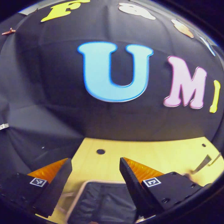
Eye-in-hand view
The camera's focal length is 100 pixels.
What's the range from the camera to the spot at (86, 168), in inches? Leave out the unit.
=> 13.7
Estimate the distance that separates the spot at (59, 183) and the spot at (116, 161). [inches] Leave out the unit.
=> 15.2
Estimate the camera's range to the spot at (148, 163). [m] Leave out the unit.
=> 0.387
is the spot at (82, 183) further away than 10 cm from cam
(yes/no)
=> Yes
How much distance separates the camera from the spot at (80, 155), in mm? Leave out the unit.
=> 417
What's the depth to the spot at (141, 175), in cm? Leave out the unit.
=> 7.9
